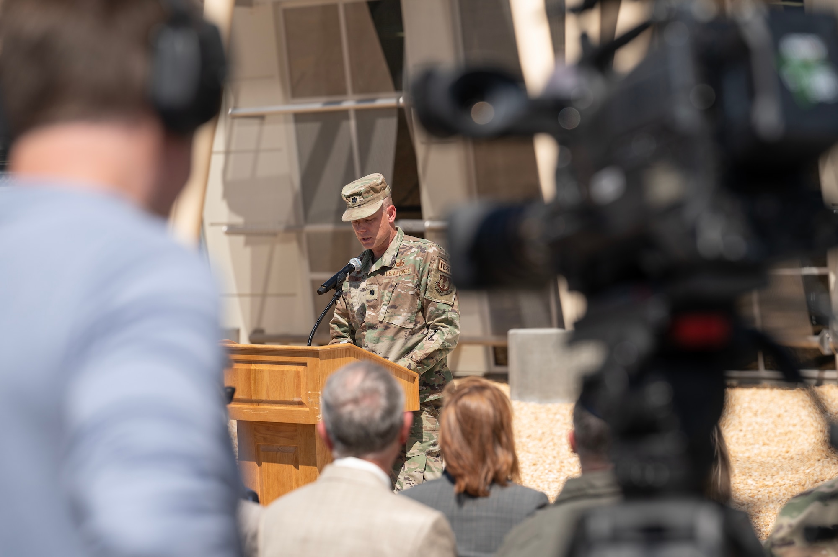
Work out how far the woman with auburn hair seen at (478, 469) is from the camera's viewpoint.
About 372 cm.
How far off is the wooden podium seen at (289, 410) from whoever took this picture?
About 458 cm.
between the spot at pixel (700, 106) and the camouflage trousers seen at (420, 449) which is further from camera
The camouflage trousers seen at (420, 449).
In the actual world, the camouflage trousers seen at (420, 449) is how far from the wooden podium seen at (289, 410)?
About 53 cm.
